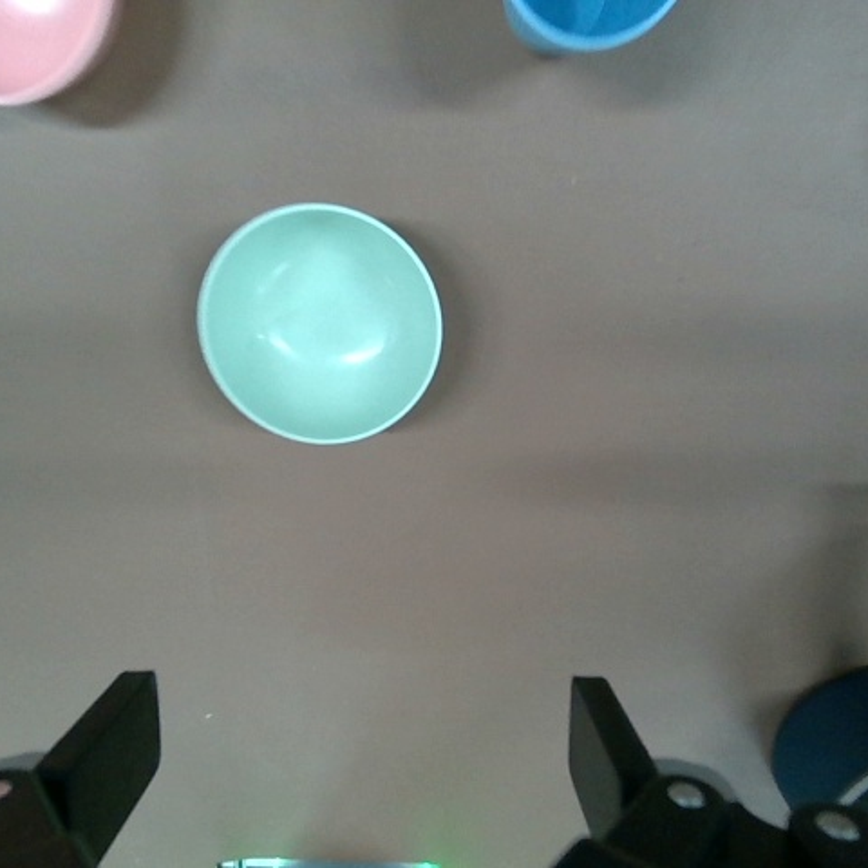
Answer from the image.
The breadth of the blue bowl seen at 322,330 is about 5.6 inches.
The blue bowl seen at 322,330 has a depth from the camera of 17.4 inches.
